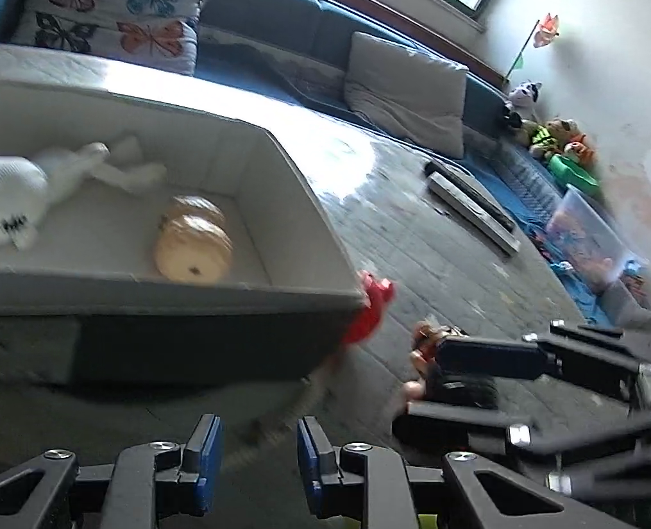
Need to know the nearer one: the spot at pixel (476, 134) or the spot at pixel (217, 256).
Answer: The spot at pixel (217, 256)
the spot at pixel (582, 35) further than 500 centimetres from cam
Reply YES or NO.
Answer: NO
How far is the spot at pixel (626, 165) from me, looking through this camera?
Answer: 192 centimetres
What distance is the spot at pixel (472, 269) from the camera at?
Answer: 53 centimetres
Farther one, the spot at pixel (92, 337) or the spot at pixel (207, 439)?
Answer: The spot at pixel (92, 337)
